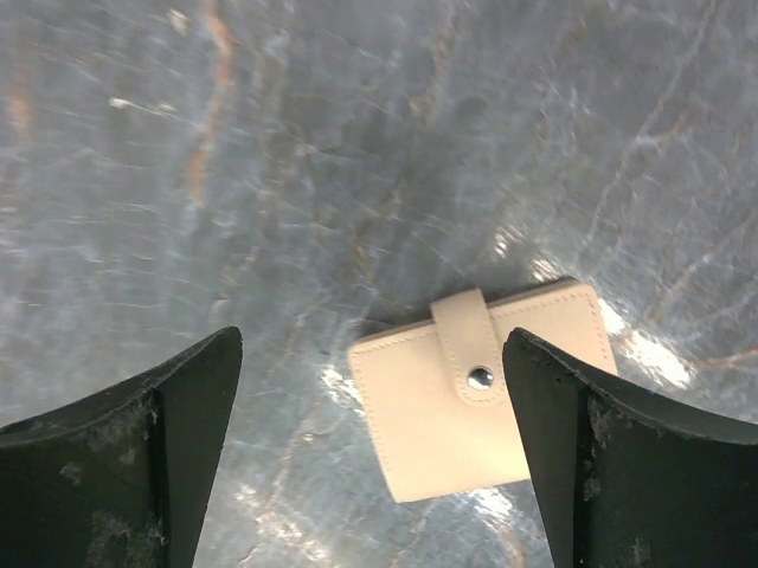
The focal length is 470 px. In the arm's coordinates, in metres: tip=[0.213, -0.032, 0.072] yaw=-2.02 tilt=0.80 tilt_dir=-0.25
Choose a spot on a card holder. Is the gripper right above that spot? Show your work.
Card holder: pixel (430, 379)
Where the gripper would land: (398, 309)
Error right in the picture: about 0.016 m
Error up in the picture: about -0.027 m
Picture right, in the arm's axes = (cos(yaw), sin(yaw)) = (cos(-2.02), sin(-2.02)) = (-0.434, -0.901)
Picture up, in the arm's axes = (-sin(yaw), cos(yaw)) = (0.901, -0.434)
Move = error right * picture right + error up * picture up = 0.016 * (-0.434, -0.901) + (-0.027) * (0.901, -0.434) = (-0.031, -0.003) m
Goal = tip + move = (0.213, -0.032) + (-0.031, -0.003) = (0.182, -0.035) m
Length of the move = sqrt((-0.031)^2 + (-0.003)^2) = 0.031 m
Lined up (within 0.02 m)? 0.031 >= 0.02, so no
